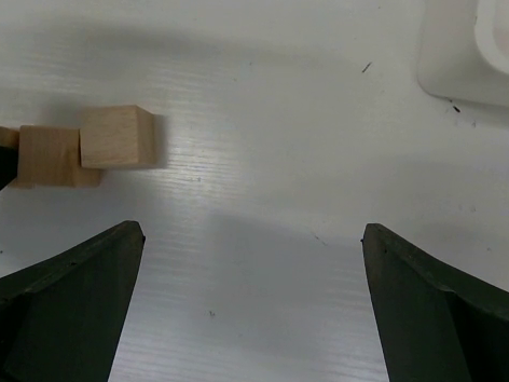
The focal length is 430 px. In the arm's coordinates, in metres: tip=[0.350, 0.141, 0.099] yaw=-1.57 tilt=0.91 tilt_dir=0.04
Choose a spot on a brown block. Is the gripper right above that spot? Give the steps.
Brown block: pixel (118, 135)
Where the gripper would land: (265, 219)
Gap right in the picture: about -0.070 m
Gap up in the picture: about 0.042 m
Picture right, in the arm's axes = (cos(yaw), sin(yaw)) = (cos(-1.57), sin(-1.57)) = (0.001, -1.000)
Picture up, in the arm's axes = (-sin(yaw), cos(yaw)) = (1.000, 0.001)
Move = gap right * picture right + gap up * picture up = -0.070 * (0.001, -1.000) + 0.042 * (1.000, 0.001) = (0.042, 0.070) m
Target = tip + move = (0.350, 0.141) + (0.042, 0.070) = (0.392, 0.211) m
Length of the move = sqrt(0.042^2 + 0.070^2) = 0.082 m
Lined up (within 0.02 m)? 0.082 >= 0.02, so no
